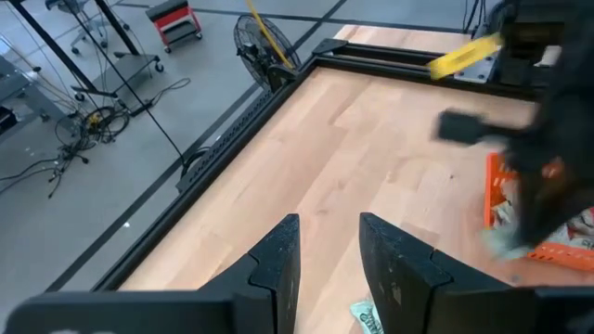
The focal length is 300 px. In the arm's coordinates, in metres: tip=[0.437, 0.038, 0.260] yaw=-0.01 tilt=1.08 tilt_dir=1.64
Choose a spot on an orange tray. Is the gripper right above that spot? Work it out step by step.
Orange tray: pixel (570, 256)
Going straight down, the gripper lands: below the picture
Gap right in the picture ≈ 0.220 m
Gap up in the picture ≈ 0.070 m
Picture right, in the arm's axes = (cos(yaw), sin(yaw)) = (cos(-0.01), sin(-0.01)) = (1.000, -0.010)
Picture up, in the arm's axes = (-sin(yaw), cos(yaw)) = (0.010, 1.000)
Move = gap right · picture right + gap up · picture up = 0.220 · (1.000, -0.010) + 0.070 · (0.010, 1.000) = (0.221, 0.068) m
New position = tip + move = (0.437, 0.038) + (0.221, 0.068) = (0.658, 0.106) m
Length of the move = √(0.221² + 0.068²) = 0.231 m
Lined up (within 0.02 m)? 0.231 ≥ 0.02, so no
